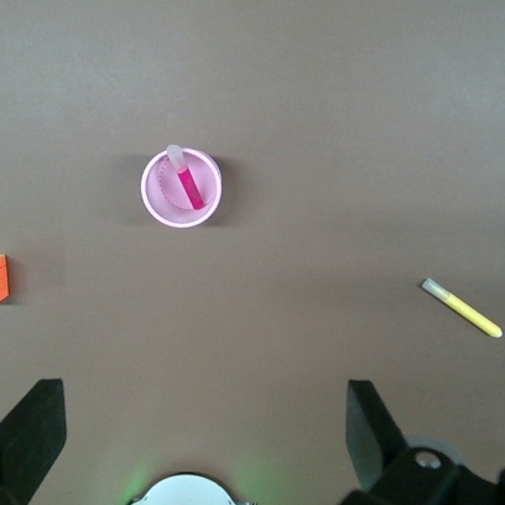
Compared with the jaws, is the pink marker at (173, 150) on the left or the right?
Left.
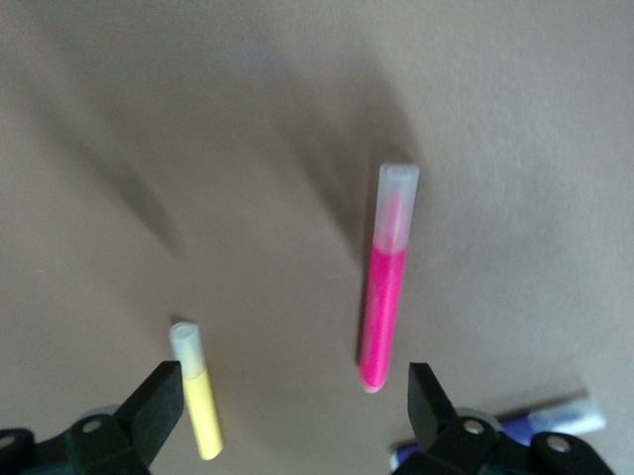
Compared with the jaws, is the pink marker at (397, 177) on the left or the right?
Right.
